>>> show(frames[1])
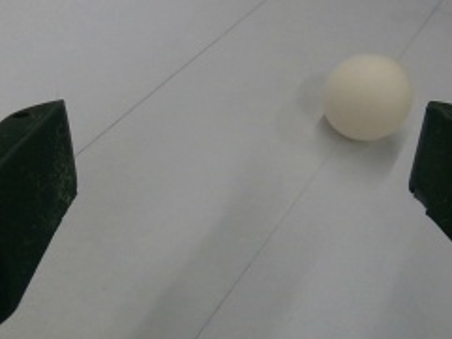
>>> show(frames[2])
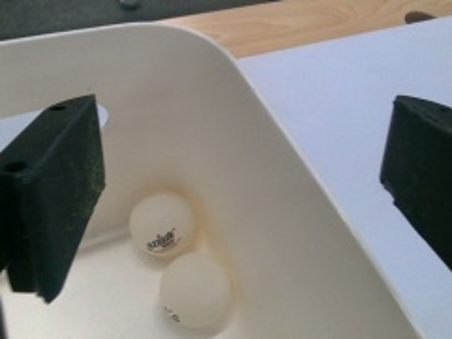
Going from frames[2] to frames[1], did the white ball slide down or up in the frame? up
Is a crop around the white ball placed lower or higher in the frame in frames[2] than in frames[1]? lower
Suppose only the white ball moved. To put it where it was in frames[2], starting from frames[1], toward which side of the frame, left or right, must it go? left
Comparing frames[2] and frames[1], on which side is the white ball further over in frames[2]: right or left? left
